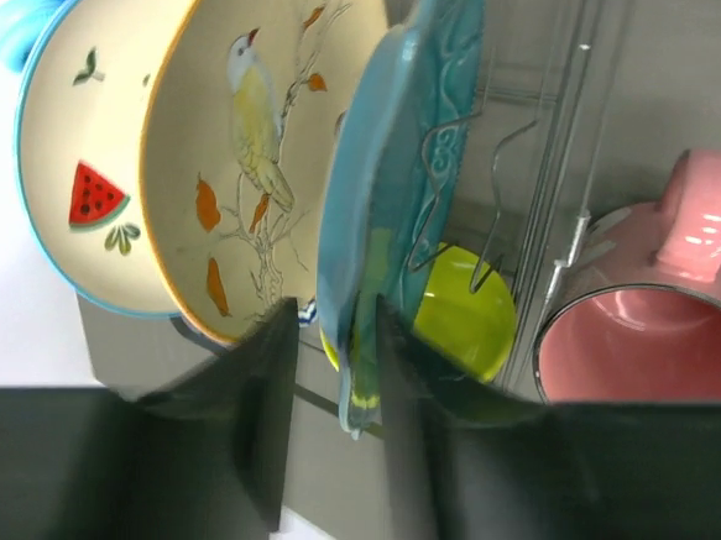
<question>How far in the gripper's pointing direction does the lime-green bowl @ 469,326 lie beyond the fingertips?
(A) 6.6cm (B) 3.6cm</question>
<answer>(A) 6.6cm</answer>
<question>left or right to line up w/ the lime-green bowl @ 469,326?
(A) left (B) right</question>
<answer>(B) right</answer>
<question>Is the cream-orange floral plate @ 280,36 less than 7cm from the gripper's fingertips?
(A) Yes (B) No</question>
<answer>(B) No</answer>
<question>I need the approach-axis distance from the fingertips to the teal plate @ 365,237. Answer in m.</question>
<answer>0.005m.</answer>
